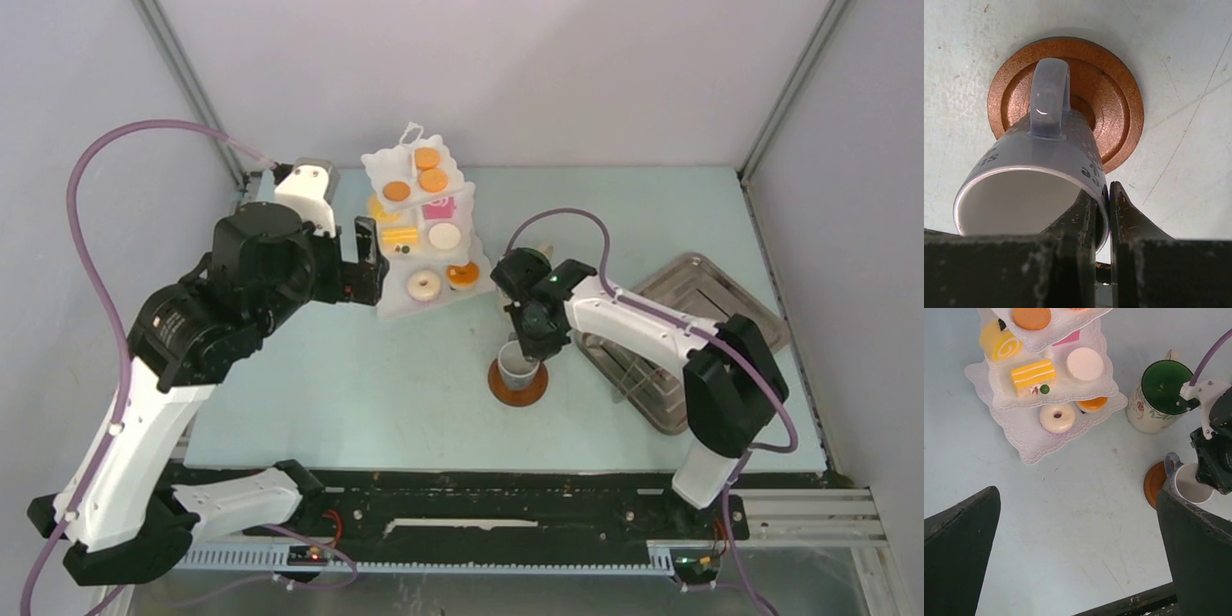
Q1. How far back from the lens is the brown saucer at 1119,109? [cm] Answer in a sentence.
A1. The depth is 19.0 cm.

Q2. How far away does point 940,109 sit from the point where this was shot? [cm] Tell me briefly.
A2. Looks like 21.3 cm.

Q3. I need to know: is the white cup at 1028,186 nearer the camera than point 1200,109 is? Reply YES or NO.
A3. YES.

